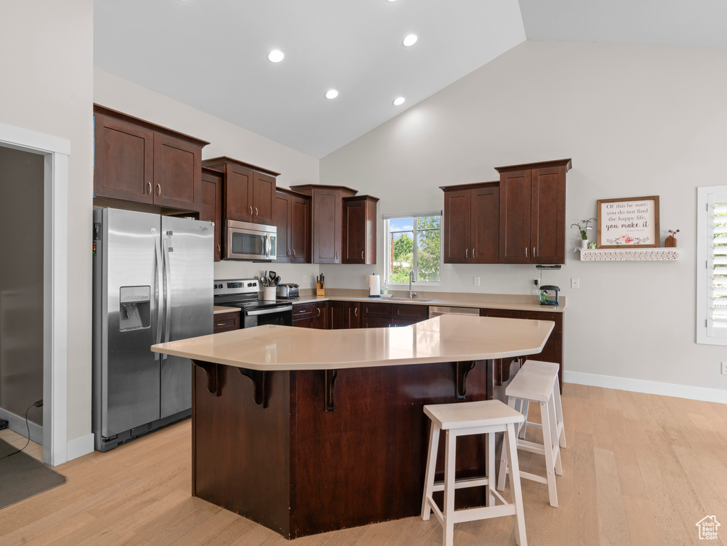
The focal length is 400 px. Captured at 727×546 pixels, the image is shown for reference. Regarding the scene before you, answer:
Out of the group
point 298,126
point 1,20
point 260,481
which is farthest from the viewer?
point 298,126

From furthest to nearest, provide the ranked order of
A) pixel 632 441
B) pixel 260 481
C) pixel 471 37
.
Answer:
pixel 471 37 → pixel 632 441 → pixel 260 481

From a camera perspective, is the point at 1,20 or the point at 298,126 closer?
the point at 1,20

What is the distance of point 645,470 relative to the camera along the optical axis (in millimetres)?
2516

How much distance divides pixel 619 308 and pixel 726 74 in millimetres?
2478

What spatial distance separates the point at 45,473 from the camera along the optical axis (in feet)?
8.02

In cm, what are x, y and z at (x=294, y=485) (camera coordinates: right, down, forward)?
(-32, 98, 184)

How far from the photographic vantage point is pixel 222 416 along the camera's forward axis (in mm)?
2084

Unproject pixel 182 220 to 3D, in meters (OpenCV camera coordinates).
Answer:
(-1.47, -0.43, 3.23)

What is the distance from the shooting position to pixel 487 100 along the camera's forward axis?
498 centimetres

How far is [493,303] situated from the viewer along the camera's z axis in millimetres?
4598

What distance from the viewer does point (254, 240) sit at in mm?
4512

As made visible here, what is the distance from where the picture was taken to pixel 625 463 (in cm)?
260

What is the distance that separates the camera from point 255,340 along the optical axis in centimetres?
211

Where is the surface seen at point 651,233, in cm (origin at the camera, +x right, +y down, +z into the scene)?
(297, -41, 411)

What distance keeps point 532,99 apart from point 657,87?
121 centimetres

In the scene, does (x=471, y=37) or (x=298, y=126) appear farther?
(x=298, y=126)

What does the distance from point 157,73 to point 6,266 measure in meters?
2.08

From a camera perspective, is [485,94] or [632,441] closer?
[632,441]

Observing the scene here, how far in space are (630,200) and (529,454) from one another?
2997 millimetres

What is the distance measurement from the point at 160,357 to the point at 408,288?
3371 mm

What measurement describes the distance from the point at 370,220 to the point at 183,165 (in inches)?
107

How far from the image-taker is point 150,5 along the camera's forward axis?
9.87 feet
